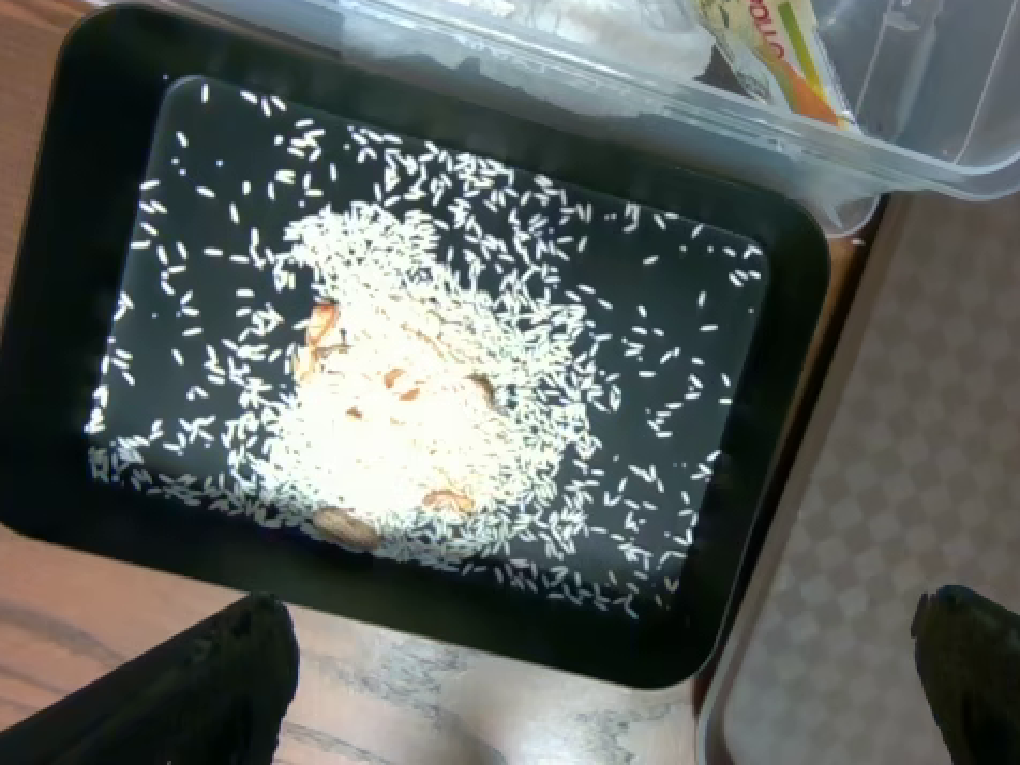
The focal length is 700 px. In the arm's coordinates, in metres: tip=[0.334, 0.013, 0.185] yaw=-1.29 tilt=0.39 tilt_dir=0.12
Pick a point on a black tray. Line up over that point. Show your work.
Black tray: pixel (136, 48)
Going straight down, the gripper lands at: (566, 428)
Gap right in the image ≈ -0.154 m
Gap up in the image ≈ 0.138 m
Image right, in the arm's axes = (cos(yaw), sin(yaw)) = (cos(-1.29), sin(-1.29)) = (0.277, -0.961)
Image up, in the arm's axes = (-sin(yaw), cos(yaw)) = (0.961, 0.277)
Move = gap right × image right + gap up × image up = -0.154 × (0.277, -0.961) + 0.138 × (0.961, 0.277) = (0.090, 0.186) m
New position = tip + move = (0.334, 0.013) + (0.090, 0.186) = (0.424, 0.199) m
Length of the move = √(0.090² + 0.186²) = 0.207 m
Lined up before moving (within 0.02 m)? 0.207 ≥ 0.02, so no
